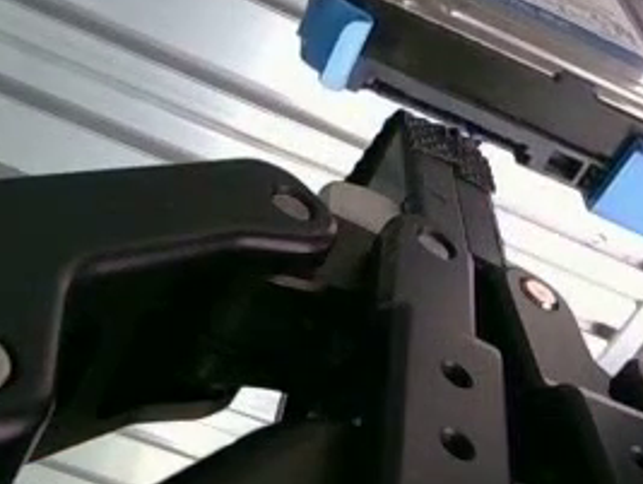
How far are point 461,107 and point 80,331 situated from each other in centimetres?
13.2

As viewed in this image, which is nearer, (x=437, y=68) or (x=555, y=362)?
(x=555, y=362)

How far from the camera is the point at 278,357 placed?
0.11 metres

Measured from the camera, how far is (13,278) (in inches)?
3.19

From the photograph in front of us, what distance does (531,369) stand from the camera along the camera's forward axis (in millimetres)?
108

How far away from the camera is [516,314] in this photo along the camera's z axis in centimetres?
11.7

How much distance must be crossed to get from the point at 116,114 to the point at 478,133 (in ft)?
0.71

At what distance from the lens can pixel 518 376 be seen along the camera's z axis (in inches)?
4.33

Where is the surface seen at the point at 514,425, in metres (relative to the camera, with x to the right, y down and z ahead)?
(0.022, 0.021, 0.108)

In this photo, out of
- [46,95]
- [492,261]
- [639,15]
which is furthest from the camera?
[46,95]

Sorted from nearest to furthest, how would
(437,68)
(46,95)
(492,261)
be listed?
(492,261), (437,68), (46,95)

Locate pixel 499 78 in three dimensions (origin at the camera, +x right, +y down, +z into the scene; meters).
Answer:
(0.038, -0.035, 0.202)

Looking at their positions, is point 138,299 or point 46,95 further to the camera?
point 46,95

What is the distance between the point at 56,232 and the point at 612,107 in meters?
0.15

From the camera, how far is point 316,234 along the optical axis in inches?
4.29

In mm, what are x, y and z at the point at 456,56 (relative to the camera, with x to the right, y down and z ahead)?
(28, -39, 199)

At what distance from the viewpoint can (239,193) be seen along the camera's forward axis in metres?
0.11

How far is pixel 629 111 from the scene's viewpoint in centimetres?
20.5

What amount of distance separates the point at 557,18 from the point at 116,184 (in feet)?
0.54

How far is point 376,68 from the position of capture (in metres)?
0.20

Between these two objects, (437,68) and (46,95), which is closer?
(437,68)

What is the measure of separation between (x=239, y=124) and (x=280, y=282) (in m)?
0.29

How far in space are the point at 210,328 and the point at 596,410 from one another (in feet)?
0.14
